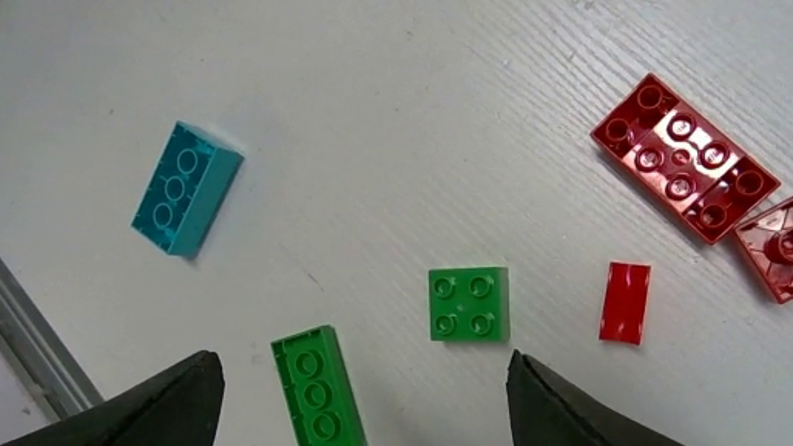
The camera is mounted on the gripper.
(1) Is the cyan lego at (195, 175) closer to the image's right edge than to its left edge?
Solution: No
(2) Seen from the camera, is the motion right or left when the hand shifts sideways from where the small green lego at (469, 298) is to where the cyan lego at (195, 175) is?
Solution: Left
